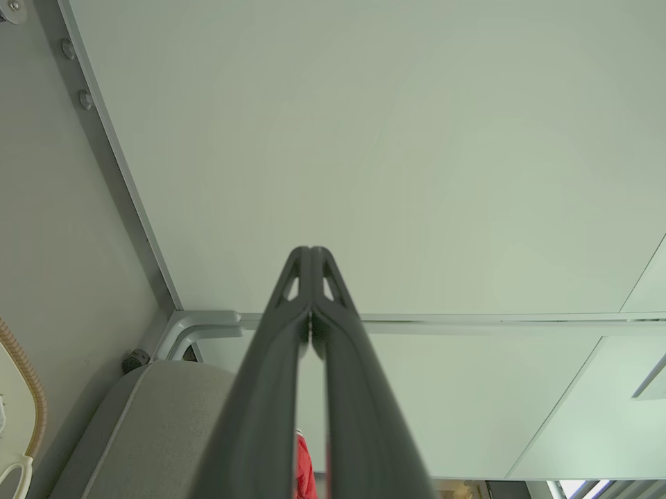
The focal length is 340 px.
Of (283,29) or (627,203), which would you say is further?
(627,203)

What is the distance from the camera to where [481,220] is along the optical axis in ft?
2.45

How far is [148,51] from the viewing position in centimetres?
53.3

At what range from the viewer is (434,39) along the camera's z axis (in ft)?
1.76

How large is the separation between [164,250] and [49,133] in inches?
13.42

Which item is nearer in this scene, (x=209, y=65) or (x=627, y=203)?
(x=209, y=65)

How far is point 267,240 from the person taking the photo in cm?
77.8

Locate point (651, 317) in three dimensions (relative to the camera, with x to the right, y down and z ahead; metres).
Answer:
(0.816, 0.176, 0.913)

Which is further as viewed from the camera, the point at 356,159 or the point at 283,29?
the point at 356,159

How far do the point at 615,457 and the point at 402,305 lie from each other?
1.25 metres

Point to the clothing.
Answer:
[304, 470]

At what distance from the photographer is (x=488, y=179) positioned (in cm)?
68.5

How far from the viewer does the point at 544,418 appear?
121.2cm

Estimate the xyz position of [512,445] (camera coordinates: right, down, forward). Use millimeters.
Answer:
(673, 738, 1331)

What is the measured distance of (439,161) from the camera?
26.09 inches

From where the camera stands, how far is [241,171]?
2.207 ft

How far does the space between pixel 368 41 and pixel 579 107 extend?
14.96 inches

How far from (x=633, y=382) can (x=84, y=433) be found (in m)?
1.47
